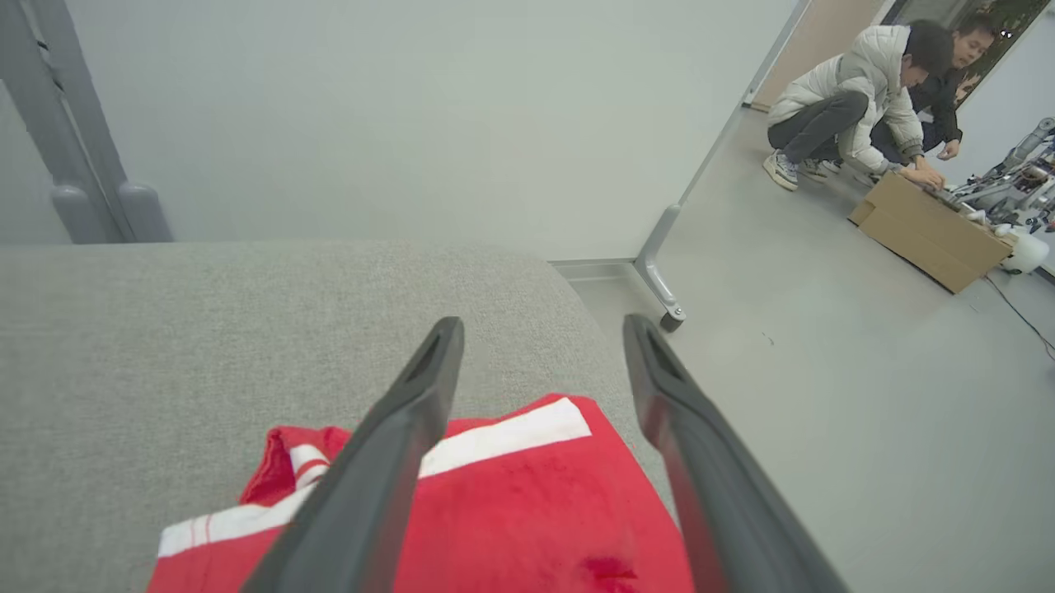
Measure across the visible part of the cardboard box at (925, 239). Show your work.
True size ~ 27.2 cm
Opposite edges: (911, 262), (948, 207)
Apparent size = sqrt((948 - 911)**2 + (262 - 207)**2) = 66 px
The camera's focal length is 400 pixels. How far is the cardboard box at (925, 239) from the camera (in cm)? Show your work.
Distance from the camera = focal length * true size / apparent size = 400 * 27.2 / 66 = 164.8 cm
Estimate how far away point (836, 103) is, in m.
1.781
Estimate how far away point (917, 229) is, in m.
1.768
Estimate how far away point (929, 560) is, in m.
0.780
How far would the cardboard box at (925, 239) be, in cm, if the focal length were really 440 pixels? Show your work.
Distance from the camera = focal length * true size / apparent size = 440 * 27.2 / 66 = 181.3 cm
